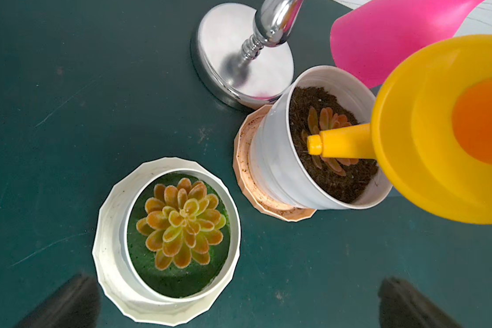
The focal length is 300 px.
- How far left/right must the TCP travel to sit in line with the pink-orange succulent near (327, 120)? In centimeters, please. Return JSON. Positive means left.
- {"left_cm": -8.4}
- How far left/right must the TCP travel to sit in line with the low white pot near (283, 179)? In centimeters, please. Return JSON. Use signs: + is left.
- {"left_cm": -4.0}
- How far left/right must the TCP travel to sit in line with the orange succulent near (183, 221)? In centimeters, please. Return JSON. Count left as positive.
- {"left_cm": 4.0}
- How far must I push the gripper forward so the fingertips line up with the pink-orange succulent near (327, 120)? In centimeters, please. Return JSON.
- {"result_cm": 19.2}
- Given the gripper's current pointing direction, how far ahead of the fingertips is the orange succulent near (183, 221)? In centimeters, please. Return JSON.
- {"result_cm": 9.8}
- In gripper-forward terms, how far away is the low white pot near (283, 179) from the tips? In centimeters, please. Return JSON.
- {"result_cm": 15.7}
